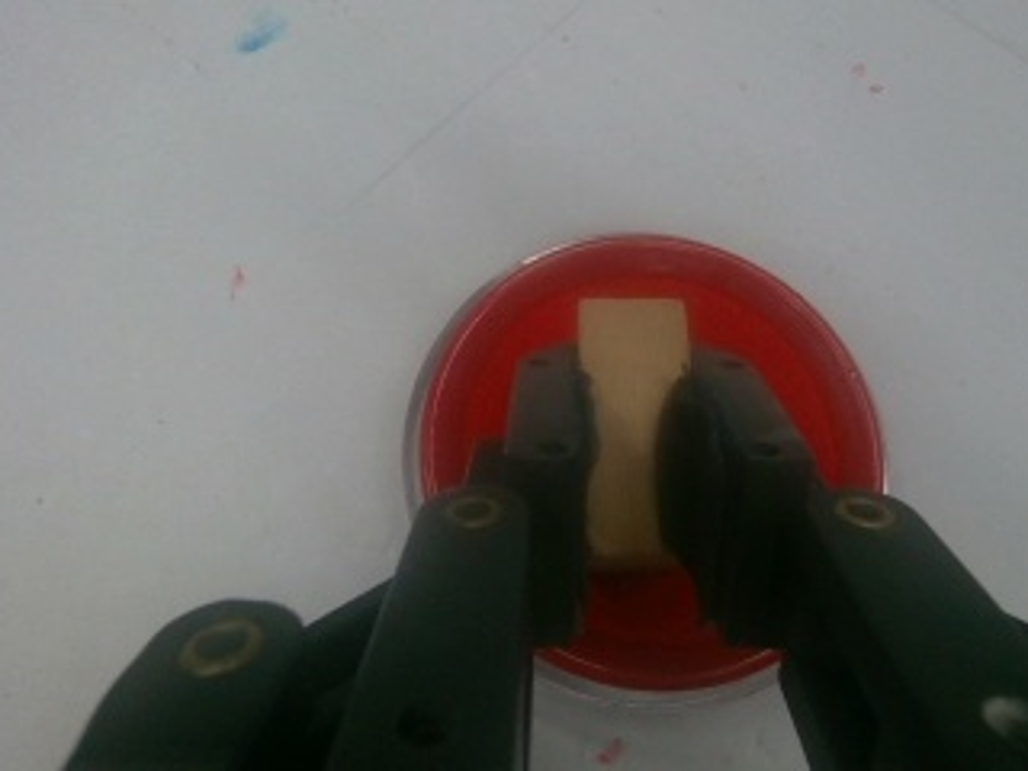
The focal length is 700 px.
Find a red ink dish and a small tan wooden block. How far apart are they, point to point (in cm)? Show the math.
Red ink dish: pixel (644, 650), depth ≈ 10.3 cm
Small tan wooden block: pixel (631, 329), depth ≈ 9.7 cm
Offset in the image plane ≈ 4.7 cm
Depth offset = 10.3 − 9.7 = 0.6 cm
Distance = √(offset in the image plane² + depth offset²) = √(4.7² + 0.6²) = 4.7 cm
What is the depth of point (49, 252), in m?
0.13
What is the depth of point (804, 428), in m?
0.12
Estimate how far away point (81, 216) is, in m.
0.14
